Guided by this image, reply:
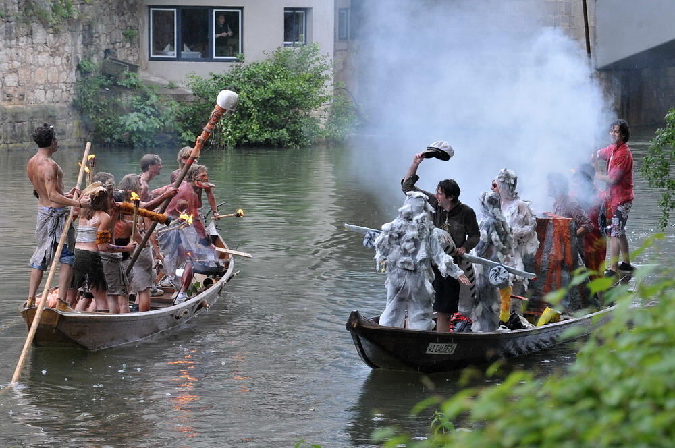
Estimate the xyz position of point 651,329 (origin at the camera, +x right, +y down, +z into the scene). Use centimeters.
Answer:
(90, 30, 487)

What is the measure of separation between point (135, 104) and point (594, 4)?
54.6 feet

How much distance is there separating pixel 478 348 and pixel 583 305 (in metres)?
3.08

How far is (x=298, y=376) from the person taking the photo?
13899 millimetres

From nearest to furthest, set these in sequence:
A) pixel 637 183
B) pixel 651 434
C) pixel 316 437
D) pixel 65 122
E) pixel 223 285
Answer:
pixel 651 434
pixel 316 437
pixel 223 285
pixel 637 183
pixel 65 122

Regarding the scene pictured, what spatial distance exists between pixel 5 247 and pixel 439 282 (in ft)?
33.5

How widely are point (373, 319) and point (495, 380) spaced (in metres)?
1.13

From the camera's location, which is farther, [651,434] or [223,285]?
[223,285]

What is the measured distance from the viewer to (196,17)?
5039 centimetres

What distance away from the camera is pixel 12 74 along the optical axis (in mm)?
42539

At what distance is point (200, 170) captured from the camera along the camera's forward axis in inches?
697

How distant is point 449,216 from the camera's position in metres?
14.0

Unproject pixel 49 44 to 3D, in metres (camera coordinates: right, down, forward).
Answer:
(-7.58, -4.72, 44.55)

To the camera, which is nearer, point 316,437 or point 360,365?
point 316,437

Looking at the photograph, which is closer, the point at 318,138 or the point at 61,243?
the point at 61,243

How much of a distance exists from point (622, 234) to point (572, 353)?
454 centimetres

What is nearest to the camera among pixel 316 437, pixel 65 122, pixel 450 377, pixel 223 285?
pixel 316 437

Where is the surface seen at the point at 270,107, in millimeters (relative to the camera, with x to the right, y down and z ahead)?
(-1901, -3295, 47894)

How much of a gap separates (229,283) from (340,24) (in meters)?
37.8

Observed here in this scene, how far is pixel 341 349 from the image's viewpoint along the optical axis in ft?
50.1

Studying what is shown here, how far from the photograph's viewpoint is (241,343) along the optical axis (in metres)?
15.5

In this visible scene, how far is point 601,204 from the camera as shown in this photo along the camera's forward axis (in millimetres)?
18324

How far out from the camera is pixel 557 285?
16.0m
